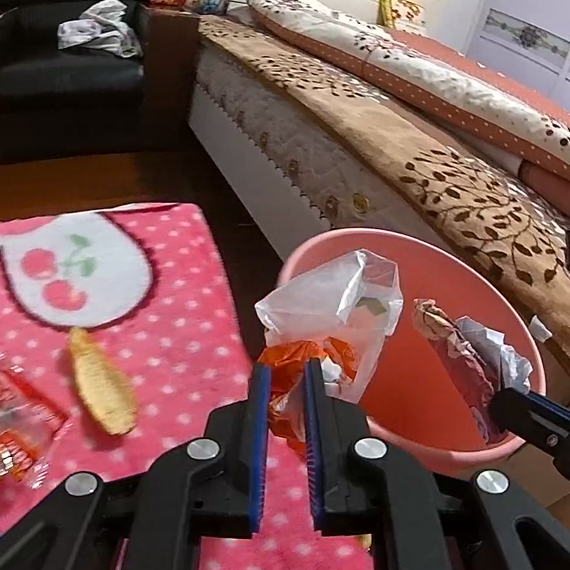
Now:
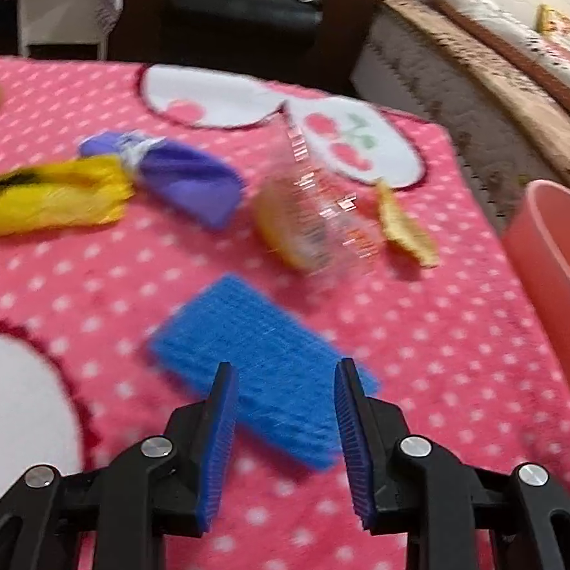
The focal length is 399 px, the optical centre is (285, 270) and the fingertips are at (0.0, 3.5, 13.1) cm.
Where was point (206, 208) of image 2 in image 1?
out of view
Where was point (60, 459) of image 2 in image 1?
out of view
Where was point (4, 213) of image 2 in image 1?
out of view
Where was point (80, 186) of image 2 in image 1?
out of view
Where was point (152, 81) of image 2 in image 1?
out of view
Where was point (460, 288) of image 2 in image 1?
[178, 438]
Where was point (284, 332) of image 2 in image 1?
out of view
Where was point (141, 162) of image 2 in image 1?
out of view
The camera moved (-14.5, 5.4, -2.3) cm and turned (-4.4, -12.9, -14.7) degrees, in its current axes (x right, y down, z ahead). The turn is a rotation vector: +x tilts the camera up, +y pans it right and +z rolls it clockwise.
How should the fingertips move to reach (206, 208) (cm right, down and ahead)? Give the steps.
In image 1: out of view, so can't triangulate
Depth by eye ≈ 20.9 cm
Right of the camera ≈ -4.2 cm
Down from the camera ≈ -3.4 cm
Offset = (right, down, depth) − fingertips = (-4.2, -3.4, 20.9) − (0.0, 3.5, 13.1) = (-4.2, -6.9, 7.8) cm
Is that point where the fingertips would close? no
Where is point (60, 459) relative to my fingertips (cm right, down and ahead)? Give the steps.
In image 1: out of view, so can't triangulate
Depth by eye ≈ 11.9 cm
Right of the camera ≈ -8.4 cm
Down from the camera ≈ 7.1 cm
Offset = (right, down, depth) − fingertips = (-8.4, 7.1, 11.9) − (0.0, 3.5, 13.1) = (-8.4, 3.6, -1.2) cm
Is that point where the fingertips would close? no
